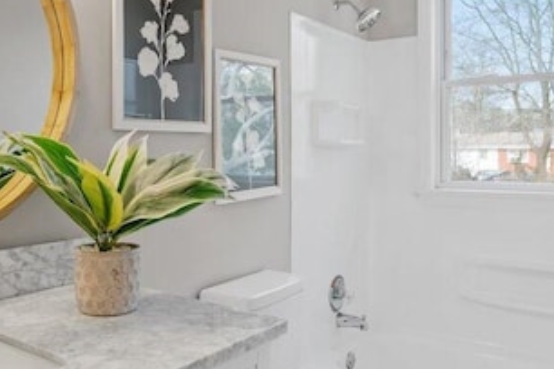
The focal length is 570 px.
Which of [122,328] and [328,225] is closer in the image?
[122,328]

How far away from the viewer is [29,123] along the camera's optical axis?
52.7 inches

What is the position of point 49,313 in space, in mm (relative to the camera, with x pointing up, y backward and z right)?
(-278, -1190, -491)

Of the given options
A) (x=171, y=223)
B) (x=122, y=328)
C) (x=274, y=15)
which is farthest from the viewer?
(x=274, y=15)

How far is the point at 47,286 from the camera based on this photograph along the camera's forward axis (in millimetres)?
1368

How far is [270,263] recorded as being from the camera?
2.32 metres

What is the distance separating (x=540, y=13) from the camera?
2.88 meters

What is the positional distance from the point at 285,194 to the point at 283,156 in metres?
0.16

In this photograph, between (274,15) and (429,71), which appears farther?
(429,71)

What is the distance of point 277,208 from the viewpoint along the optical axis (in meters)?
2.36

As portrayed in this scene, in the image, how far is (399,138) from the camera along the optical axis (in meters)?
3.13

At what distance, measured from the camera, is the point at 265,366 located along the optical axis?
121 centimetres

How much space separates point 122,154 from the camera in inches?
48.1

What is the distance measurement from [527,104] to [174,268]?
2.02 meters

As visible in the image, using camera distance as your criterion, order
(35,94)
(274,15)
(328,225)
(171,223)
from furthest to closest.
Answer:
(328,225)
(274,15)
(171,223)
(35,94)

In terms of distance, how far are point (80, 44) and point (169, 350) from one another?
2.83 feet

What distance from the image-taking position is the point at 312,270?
2651mm

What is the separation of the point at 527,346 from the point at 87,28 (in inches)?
96.6

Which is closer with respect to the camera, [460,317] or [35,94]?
[35,94]

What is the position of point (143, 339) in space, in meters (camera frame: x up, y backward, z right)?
(-0.29, -1.07, -0.25)

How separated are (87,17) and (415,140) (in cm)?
204

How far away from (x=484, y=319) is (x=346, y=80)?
1351 millimetres

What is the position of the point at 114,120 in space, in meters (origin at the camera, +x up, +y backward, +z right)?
(0.18, -1.55, -0.46)
